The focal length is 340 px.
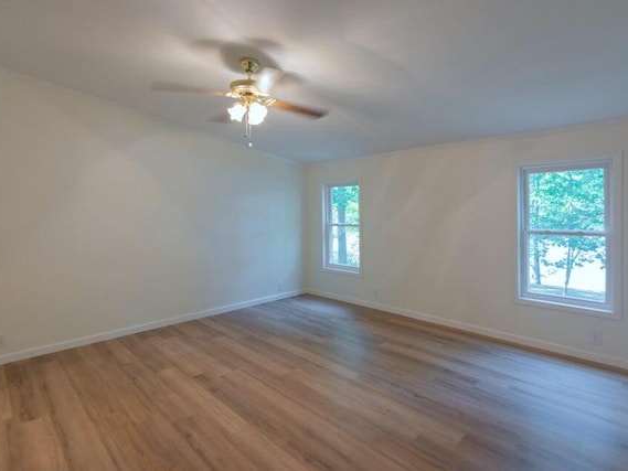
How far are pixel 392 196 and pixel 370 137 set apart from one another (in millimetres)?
970

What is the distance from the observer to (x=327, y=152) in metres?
5.24

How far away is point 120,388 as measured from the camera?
2893mm

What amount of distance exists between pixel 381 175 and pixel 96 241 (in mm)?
3749

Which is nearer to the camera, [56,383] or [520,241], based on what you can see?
[56,383]

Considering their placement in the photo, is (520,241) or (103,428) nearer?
(103,428)

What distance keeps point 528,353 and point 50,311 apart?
502 centimetres

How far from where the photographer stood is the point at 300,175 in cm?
608

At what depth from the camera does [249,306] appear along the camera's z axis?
537cm

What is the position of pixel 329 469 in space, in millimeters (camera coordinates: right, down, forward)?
(89, 1327, 1942)

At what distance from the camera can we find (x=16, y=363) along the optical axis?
3449mm

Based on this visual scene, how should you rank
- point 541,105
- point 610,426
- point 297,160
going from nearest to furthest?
point 610,426 → point 541,105 → point 297,160

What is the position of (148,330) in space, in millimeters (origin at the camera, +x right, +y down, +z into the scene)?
(-2079, 1193, 4347)

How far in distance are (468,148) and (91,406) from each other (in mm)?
4467

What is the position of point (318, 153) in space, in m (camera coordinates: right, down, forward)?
(0.07, -1.28, 5.35)

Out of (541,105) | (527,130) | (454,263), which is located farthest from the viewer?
(454,263)

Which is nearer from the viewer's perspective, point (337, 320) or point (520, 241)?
point (520, 241)

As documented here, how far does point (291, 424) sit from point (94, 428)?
1.34 metres

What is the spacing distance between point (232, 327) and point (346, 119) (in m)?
2.92

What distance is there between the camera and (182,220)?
465 centimetres

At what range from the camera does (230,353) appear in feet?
11.8

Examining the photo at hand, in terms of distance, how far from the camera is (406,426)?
91.1 inches

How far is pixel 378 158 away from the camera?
502cm
